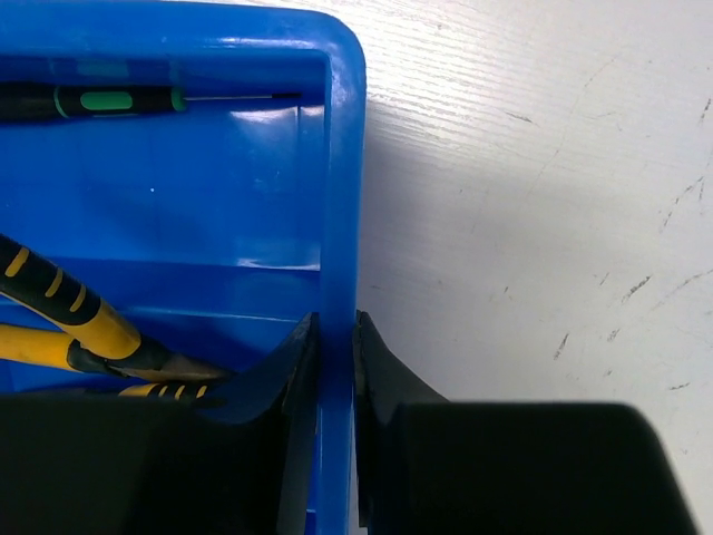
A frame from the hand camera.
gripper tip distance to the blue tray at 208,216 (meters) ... 0.088
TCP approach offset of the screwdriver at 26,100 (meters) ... 0.081
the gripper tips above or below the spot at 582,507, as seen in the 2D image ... above
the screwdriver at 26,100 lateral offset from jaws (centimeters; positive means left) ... 12.7
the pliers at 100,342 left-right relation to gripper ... left
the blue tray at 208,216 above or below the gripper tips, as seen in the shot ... above
